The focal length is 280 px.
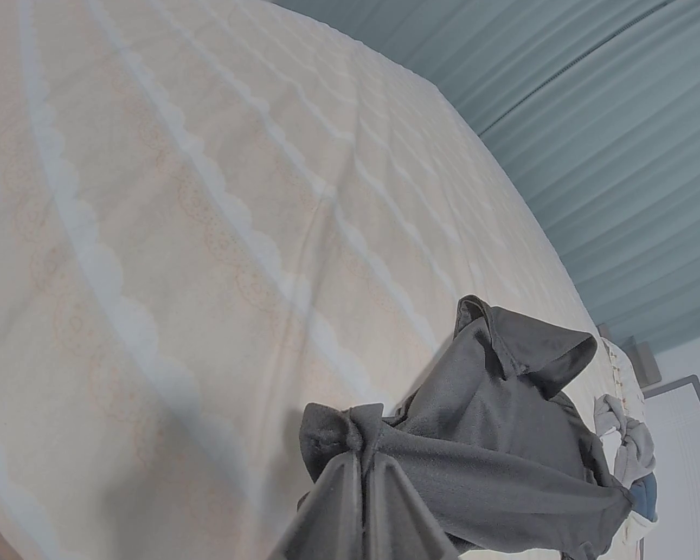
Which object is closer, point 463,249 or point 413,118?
point 463,249

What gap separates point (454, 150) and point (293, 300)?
57.0 centimetres

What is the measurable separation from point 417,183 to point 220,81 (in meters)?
0.231

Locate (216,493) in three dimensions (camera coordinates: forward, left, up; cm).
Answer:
(8.1, 5.1, -7.8)

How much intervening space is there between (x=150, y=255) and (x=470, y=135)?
1.091m

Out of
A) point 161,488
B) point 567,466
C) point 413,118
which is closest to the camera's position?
point 161,488

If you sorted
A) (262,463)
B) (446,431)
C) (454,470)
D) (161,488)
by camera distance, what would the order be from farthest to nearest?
1. (446,431)
2. (454,470)
3. (262,463)
4. (161,488)

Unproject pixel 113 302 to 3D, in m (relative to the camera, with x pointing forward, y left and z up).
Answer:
(0.092, 0.093, -0.006)

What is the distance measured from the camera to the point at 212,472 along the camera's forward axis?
0.278 feet

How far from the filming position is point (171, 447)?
0.266 ft

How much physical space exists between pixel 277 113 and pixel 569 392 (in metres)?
0.563

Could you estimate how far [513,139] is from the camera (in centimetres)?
122.2

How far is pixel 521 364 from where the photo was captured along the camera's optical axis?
21.8 cm

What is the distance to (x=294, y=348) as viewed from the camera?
133 millimetres

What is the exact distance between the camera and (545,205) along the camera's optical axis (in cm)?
126.9

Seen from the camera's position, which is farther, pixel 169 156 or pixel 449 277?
pixel 449 277

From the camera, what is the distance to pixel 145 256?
0.355ft

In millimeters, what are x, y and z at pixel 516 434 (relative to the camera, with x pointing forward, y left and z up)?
(202, -148, -134)

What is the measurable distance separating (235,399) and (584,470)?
1.700ft

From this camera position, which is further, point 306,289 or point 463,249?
point 463,249

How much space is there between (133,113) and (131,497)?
19.6 centimetres

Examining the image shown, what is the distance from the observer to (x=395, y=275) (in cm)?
21.2

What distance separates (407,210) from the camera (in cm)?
27.4
